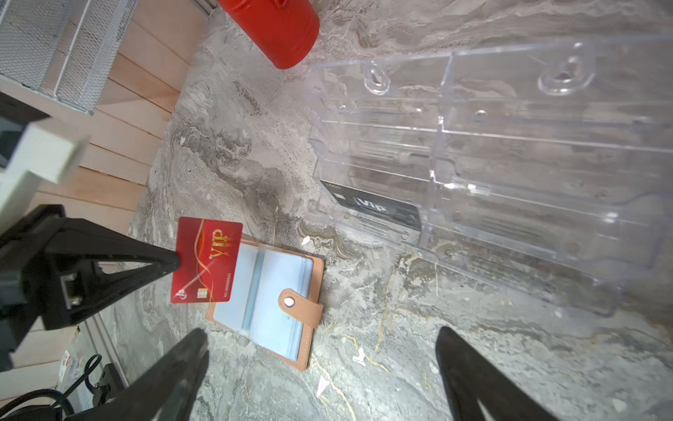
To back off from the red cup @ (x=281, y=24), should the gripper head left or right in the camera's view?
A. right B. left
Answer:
A.
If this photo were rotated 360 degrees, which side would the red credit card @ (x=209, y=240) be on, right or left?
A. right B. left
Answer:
B.
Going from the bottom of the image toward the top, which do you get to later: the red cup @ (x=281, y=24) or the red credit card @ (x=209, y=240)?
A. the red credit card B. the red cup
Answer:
B.
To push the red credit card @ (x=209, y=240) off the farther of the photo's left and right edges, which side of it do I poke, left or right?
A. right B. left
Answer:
B.
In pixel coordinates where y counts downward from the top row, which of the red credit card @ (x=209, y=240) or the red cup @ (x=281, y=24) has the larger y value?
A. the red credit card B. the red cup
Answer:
A.
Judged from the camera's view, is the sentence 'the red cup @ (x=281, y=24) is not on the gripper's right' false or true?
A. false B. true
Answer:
B.
